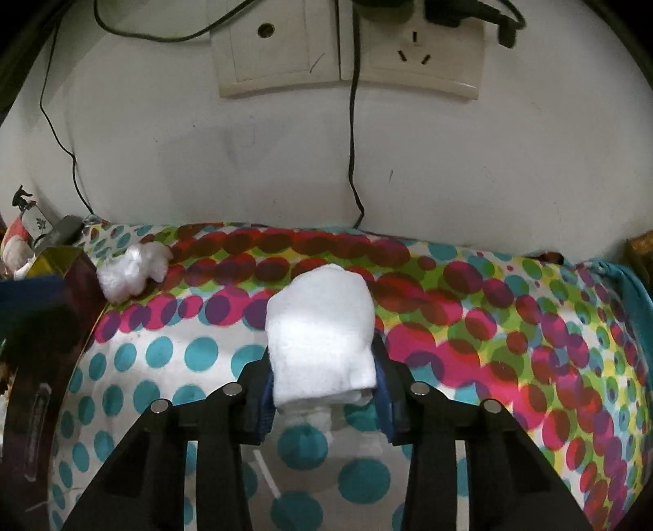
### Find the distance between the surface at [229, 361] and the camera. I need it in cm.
13.3 cm.

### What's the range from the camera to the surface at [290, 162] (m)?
0.170 m.

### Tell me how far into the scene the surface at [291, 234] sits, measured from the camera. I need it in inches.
8.0 in.

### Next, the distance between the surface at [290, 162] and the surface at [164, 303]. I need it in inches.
5.6 in.

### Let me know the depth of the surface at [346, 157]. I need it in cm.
16.0 cm.

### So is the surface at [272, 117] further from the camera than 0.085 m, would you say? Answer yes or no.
Yes.

